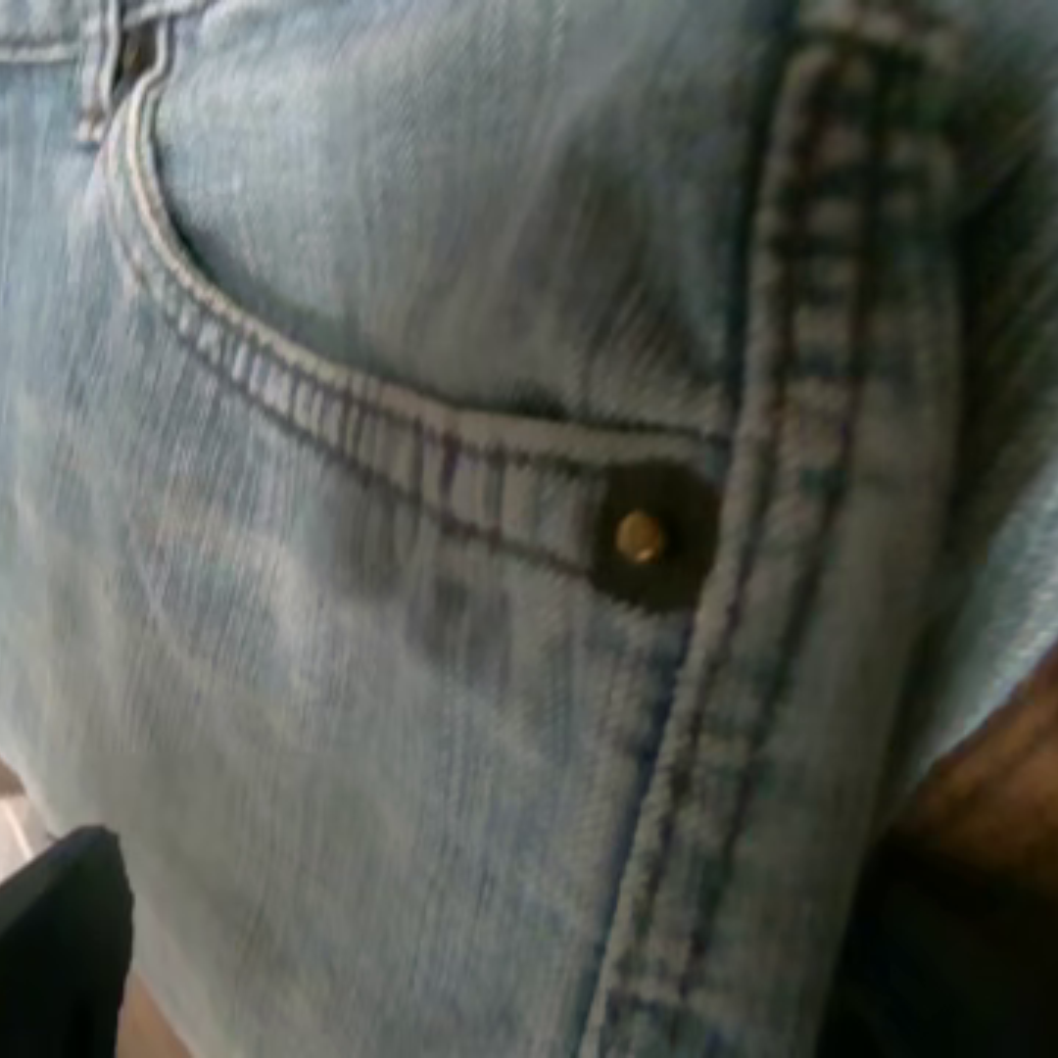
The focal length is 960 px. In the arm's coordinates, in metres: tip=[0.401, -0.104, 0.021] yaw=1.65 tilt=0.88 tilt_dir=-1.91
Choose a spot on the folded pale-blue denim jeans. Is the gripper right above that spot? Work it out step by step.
Folded pale-blue denim jeans: pixel (368, 592)
Where the gripper would land: (413, 875)
Offset right in the picture: about -0.009 m
Offset up in the picture: about 0.027 m
Picture right, in the arm's axes = (cos(yaw), sin(yaw)) = (cos(1.65), sin(1.65)) = (-0.079, 0.997)
Picture up, in the arm's axes = (-sin(yaw), cos(yaw)) = (-0.997, -0.079)
Move = offset right * picture right + offset up * picture up = -0.009 * (-0.079, 0.997) + 0.027 * (-0.997, -0.079) = (-0.026, -0.011) m
Goal = tip + move = (0.401, -0.104) + (-0.026, -0.011) = (0.375, -0.115) m
Distance to move = sqrt((-0.026)^2 + (-0.011)^2) = 0.028 m
Lined up (within 0.02 m)? 0.028 >= 0.02, so no
